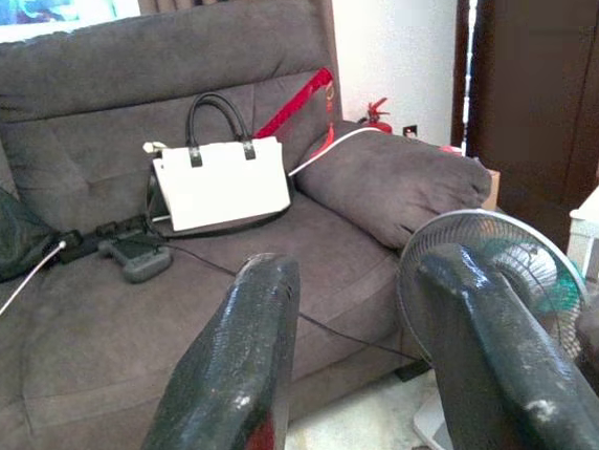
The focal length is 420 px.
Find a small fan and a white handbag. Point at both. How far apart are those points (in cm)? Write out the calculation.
Small fan: pixel (545, 280), depth ≈ 63.1 cm
White handbag: pixel (213, 184), depth ≈ 94.5 cm
Gap across the image ≈ 61.7 cm
Depth gap = 94.5 - 63.1 = 31.4 cm
Distance = √(gap across the image² + depth gap²) = √(61.7² + 31.4²) = 69.2 cm
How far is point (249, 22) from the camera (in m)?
1.09
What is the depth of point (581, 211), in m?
1.06
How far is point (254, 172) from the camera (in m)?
0.98
